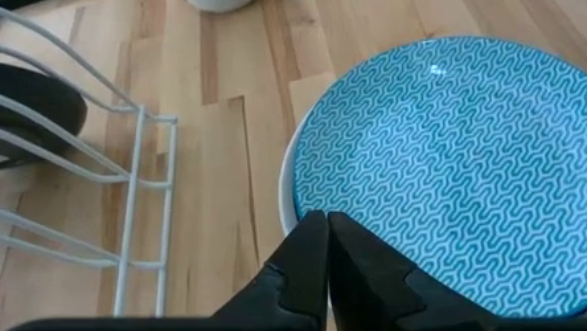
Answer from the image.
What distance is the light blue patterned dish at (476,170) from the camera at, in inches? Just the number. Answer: 11.3
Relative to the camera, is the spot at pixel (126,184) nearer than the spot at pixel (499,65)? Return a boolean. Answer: false
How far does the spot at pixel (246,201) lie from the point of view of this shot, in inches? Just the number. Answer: 13.6
